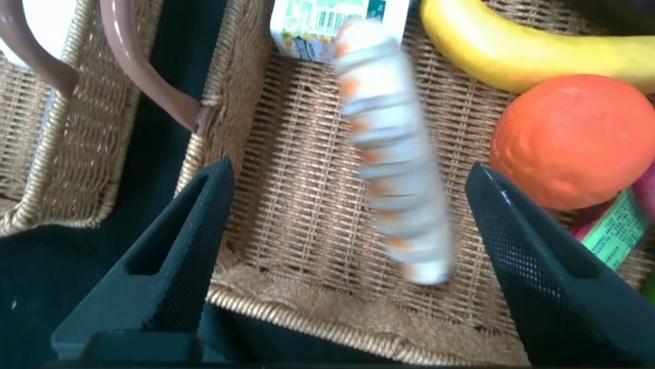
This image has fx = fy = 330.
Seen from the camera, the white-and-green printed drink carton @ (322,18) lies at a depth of 0.193 m.
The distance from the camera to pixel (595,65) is 0.185 m.
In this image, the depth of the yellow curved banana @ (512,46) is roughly 0.191 m.
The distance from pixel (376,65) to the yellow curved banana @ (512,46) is 0.085 m.
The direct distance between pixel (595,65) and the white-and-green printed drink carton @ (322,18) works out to 0.156 m.
